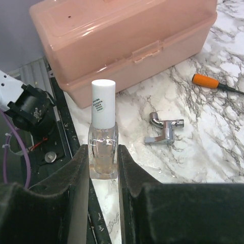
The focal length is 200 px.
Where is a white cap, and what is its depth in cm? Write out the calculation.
Location: (103, 101)
Opposite edges: (103, 79), (103, 128)
Size in the image = 128 − 79 = 49 px
Physical size ≈ 3.2 cm
Distance from the camera = focal length × physical size ÷ size in the image = 200 × 3.2 ÷ 49 = 13.1 cm
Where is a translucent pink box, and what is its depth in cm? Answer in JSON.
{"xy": [122, 35], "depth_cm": 41.8}
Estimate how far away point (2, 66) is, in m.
0.66
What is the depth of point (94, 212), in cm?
41.8
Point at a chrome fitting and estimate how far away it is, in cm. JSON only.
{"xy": [165, 129], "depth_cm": 45.4}
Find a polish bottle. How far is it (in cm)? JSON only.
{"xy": [103, 133], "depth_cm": 13.2}
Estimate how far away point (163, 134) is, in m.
0.46
